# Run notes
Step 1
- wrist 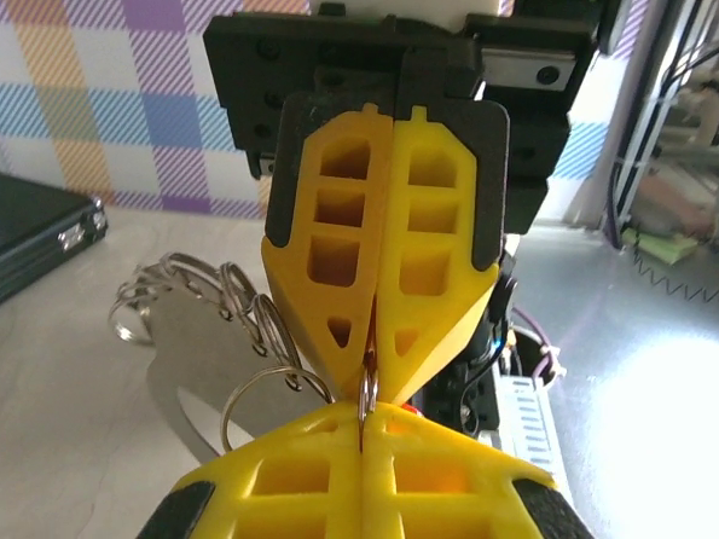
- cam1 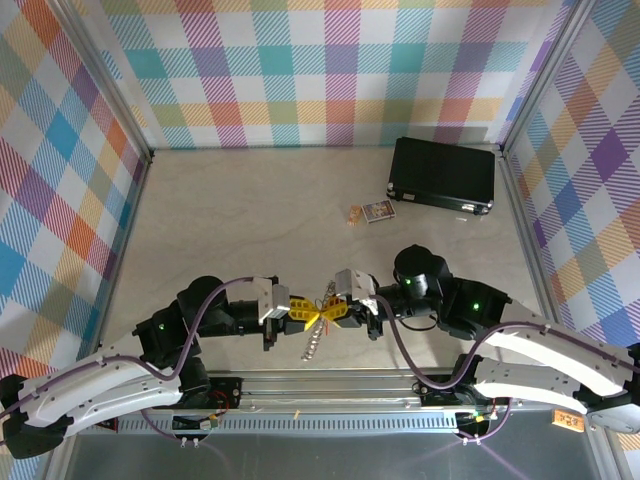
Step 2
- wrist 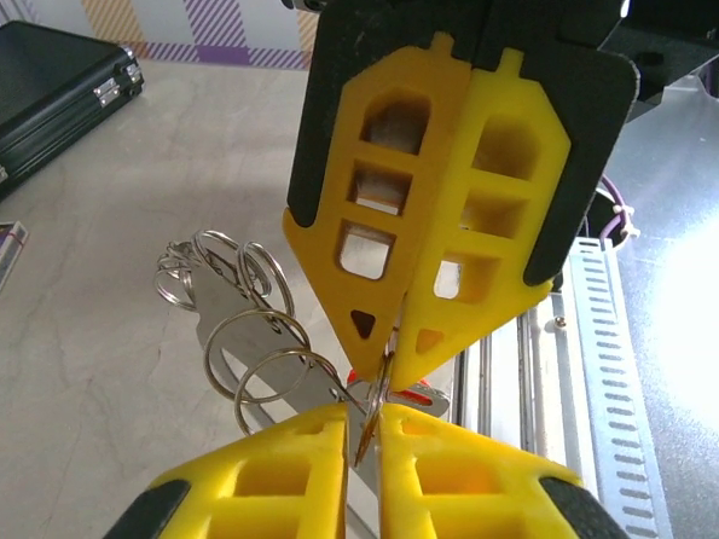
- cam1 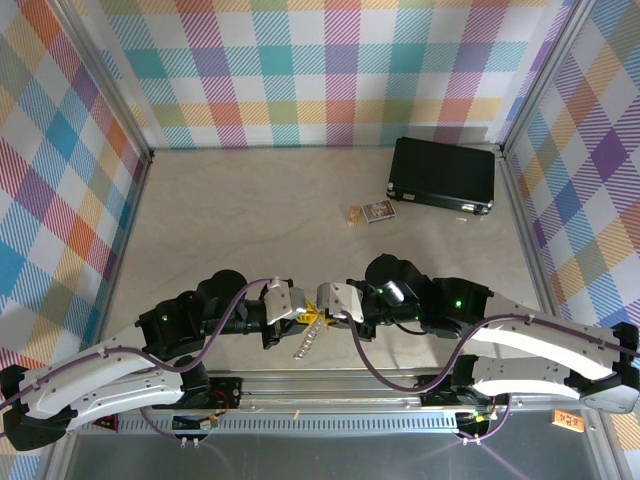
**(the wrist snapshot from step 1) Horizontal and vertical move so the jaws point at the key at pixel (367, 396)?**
To aim the arm at the key at pixel (367, 396), jog it 1 millimeter right and 8 millimeters up.

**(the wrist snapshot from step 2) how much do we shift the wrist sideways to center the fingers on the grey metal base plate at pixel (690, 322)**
The left/right displacement of the grey metal base plate at pixel (690, 322) relative to the tool tip is 277 millimeters right.

